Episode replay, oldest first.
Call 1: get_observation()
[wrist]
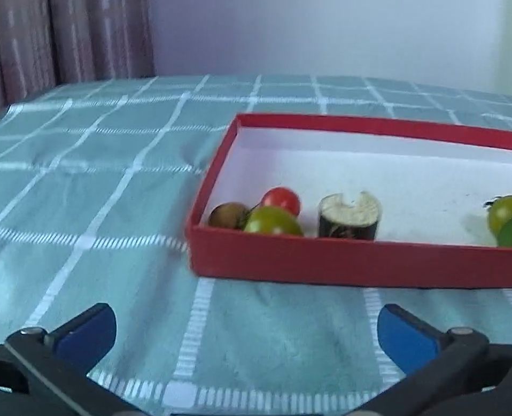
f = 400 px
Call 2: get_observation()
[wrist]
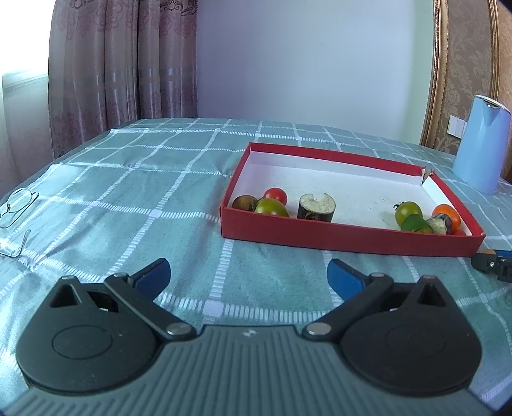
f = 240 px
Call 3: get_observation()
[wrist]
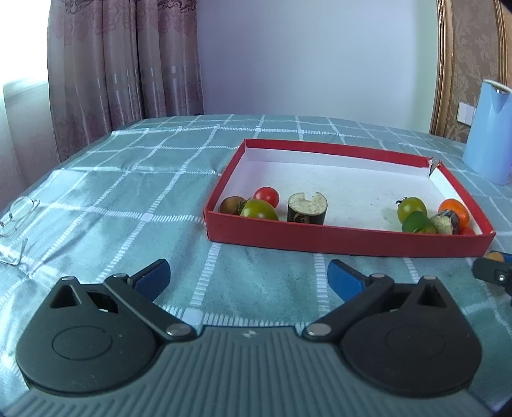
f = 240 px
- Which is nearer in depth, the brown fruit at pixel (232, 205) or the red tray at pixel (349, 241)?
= red tray
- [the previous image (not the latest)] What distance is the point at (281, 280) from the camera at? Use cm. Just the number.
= 18.1
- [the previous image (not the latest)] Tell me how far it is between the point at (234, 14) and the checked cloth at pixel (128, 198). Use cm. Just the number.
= 119.9
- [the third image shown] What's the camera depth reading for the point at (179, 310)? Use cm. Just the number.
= 15.1
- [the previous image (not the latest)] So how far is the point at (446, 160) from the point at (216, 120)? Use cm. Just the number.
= 72.2
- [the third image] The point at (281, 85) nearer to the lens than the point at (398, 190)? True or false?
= False
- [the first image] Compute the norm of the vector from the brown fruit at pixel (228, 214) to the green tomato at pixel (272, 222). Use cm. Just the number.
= 3.1
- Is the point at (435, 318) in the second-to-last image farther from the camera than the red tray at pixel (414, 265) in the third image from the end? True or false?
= False
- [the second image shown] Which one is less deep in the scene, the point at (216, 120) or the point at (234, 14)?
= point at (216, 120)
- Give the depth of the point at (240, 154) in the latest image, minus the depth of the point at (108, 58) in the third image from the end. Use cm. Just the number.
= -82.0
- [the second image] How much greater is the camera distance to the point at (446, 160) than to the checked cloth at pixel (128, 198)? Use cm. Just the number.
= 27.3
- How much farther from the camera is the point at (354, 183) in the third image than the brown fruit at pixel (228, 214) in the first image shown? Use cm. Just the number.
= 6.4
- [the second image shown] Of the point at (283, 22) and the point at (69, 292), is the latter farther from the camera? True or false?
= False
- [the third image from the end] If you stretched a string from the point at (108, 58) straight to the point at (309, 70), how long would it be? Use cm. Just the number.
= 63.3
